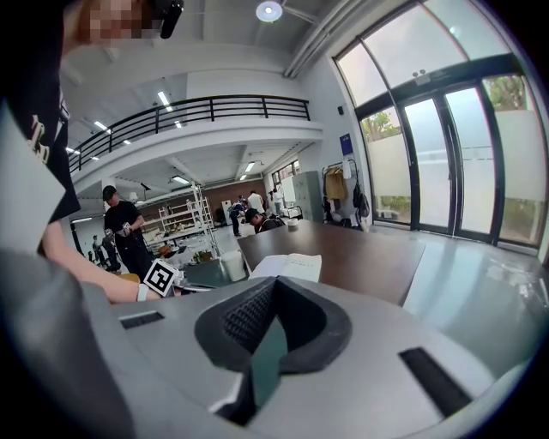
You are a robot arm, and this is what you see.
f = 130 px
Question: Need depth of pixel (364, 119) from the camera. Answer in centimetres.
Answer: 224.1cm

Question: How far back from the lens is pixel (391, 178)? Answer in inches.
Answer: 84.3in

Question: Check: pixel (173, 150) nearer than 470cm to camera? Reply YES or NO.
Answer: YES

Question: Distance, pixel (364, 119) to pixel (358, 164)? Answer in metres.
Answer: 1.123m

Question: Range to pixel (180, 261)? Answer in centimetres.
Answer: 273.3cm

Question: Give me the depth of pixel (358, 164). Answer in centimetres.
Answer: 249.9cm

